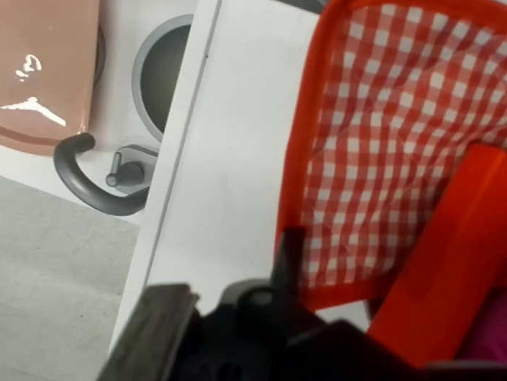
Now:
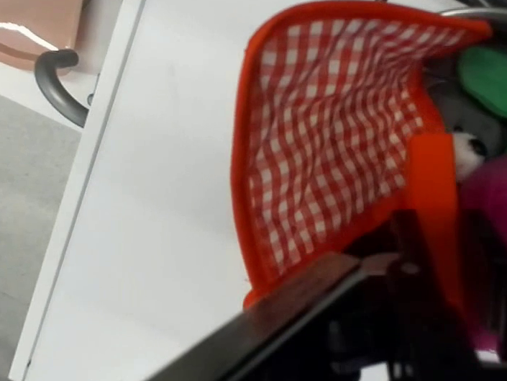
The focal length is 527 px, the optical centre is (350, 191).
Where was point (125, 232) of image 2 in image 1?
hidden
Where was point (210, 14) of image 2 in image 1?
[262, 117]
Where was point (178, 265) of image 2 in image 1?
hidden
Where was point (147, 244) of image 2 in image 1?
hidden
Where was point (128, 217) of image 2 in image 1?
hidden
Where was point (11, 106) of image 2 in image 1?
[18, 181]
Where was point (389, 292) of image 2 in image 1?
on the gripper
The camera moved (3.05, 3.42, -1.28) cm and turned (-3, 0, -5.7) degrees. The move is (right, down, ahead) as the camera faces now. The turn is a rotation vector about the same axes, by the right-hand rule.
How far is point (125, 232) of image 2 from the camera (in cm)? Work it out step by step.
In image 1: hidden, so can't triangulate
Estimated depth ≈ 28.0 cm
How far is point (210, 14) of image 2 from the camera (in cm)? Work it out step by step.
In image 1: (262, 117)
Lens distortion: small
Corrected for the turn = (262, 117) rotated by (3, 0, 5.7) degrees = (270, 80)
Parallax in y = 80 − 14 = 66 px
Pixels from centre = 80 − 191 = -111 px
Depth = (focal length × move down − pixels from centre × move ahead) ÷ parallax = (527 × 3.42 − (-111) × (-1.28)) ÷ 66 = (1802.34 − 142.08) ÷ 66 = 1660.26 ÷ 66 = 25.2 cm
